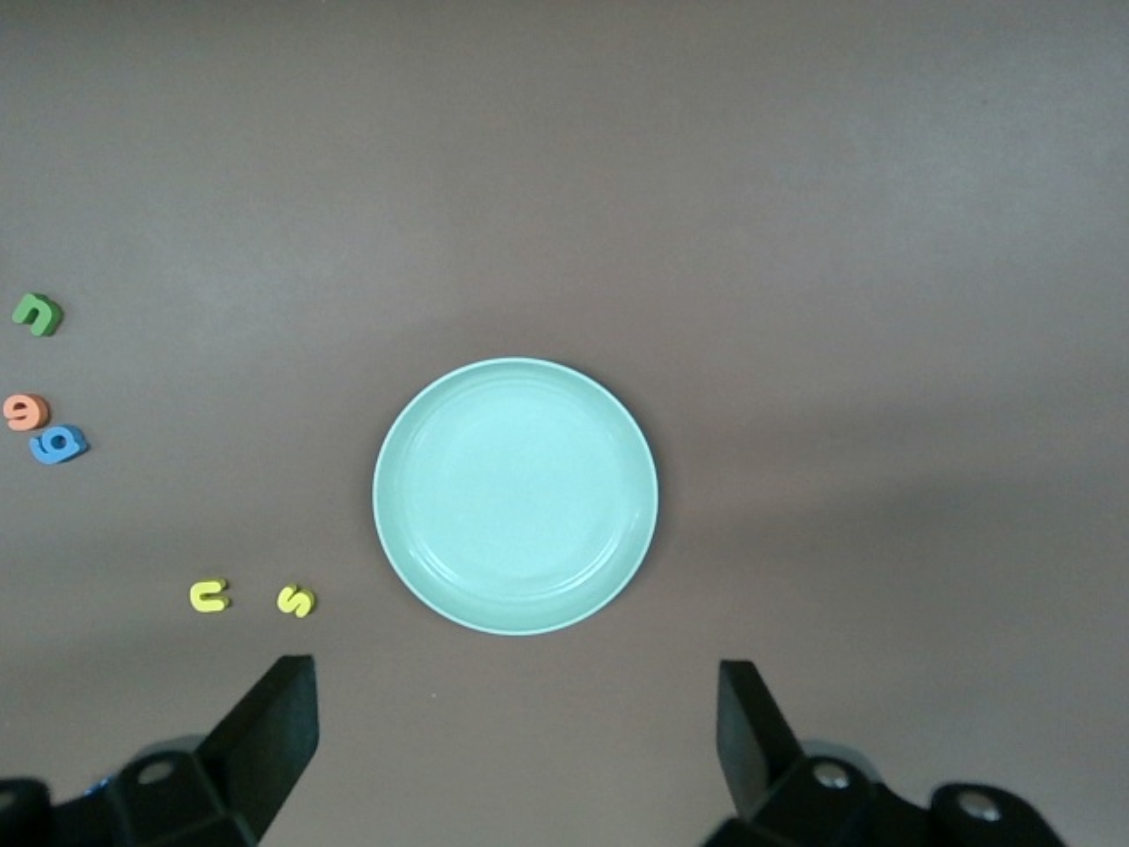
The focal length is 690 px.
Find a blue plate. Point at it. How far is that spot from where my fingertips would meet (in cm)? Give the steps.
Where the fingertips would meet: pixel (523, 674), depth ~ 16.4 cm
Blue plate: pixel (515, 486), depth ~ 49.6 cm
Ahead = object depth - fingertip depth = 49.6 - 16.4 = 33.2 cm
Right of the fingertips ~ -2.8 cm
Down from the fingertips ~ -1.6 cm
Distance = sqrt(ahead**2 + right**2 + down**2) = sqrt(33.2**2 + (-2.8)**2 + (-1.6)**2) = 33.4 cm
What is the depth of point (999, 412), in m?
0.49
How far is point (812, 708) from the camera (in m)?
0.53
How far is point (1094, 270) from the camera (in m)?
0.48
